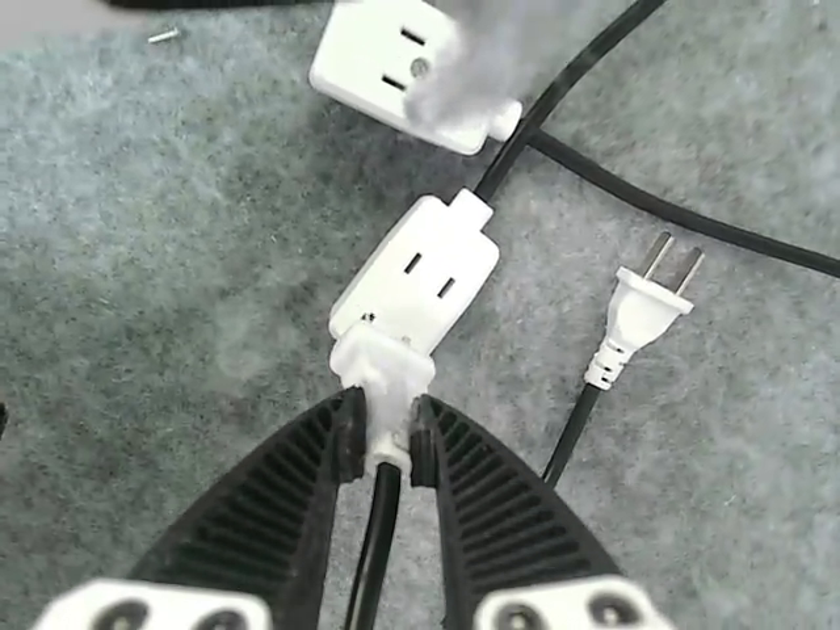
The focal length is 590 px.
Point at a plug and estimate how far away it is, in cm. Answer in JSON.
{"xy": [646, 307], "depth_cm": 18.8}
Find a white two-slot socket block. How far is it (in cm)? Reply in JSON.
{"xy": [377, 45], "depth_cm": 14.9}
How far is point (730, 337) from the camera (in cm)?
20.0
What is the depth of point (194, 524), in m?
0.087
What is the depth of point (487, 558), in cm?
8.8
